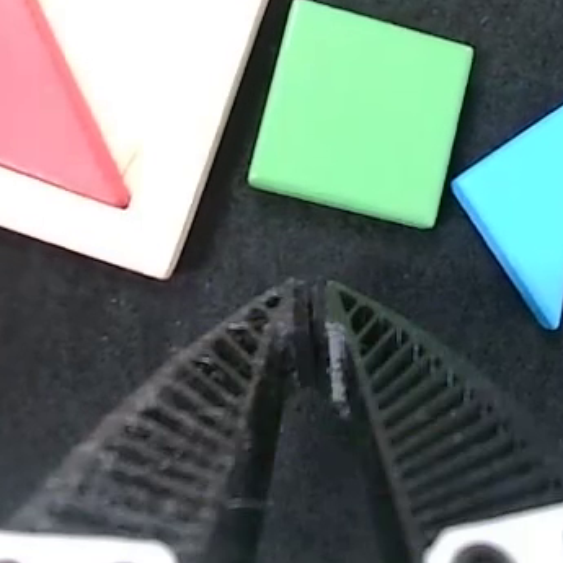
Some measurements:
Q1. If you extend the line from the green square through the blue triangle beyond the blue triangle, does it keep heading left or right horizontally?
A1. Right.

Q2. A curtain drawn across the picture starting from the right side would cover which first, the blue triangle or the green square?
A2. The blue triangle.

